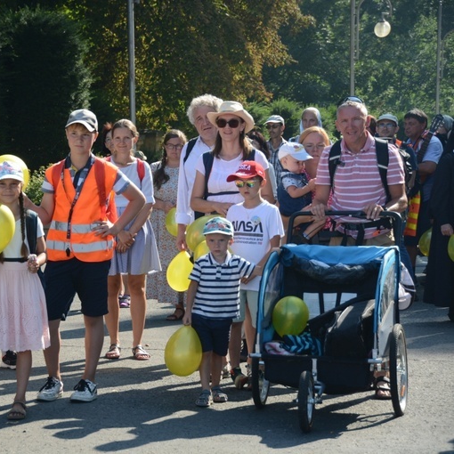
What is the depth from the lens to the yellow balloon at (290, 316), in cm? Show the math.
Opposite edges: (290, 295), (290, 335)
Physical size across the line of sight: about 26.5 cm
Size in pixels = 335 - 295 = 40 px
Focal length: about 1040 px
Distance from the camera = focal length * physical size / size in pixels = 1040 * 26.5 / 40 = 689.0 cm
